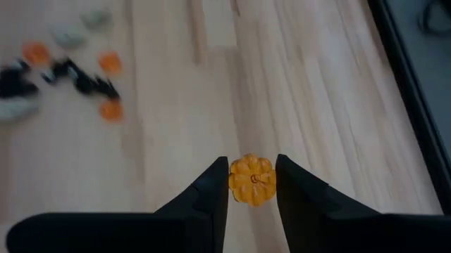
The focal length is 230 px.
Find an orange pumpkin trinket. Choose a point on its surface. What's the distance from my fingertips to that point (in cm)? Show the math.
Where the fingertips would meet: pixel (248, 167), depth ~ 10.9 cm
Orange pumpkin trinket: pixel (110, 62), depth ~ 27.1 cm
Ahead = object depth - fingertip depth = 27.1 - 10.9 = 16.2 cm
Right of the fingertips ~ -14.6 cm
Down from the fingertips ~ -9.5 cm
Total distance = sqrt(ahead**2 + right**2 + down**2) = sqrt(16.2**2 + (-14.6)**2 + (-9.5)**2) = 23.8 cm
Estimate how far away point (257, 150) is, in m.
0.28
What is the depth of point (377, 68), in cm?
36.4
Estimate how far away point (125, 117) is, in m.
0.26
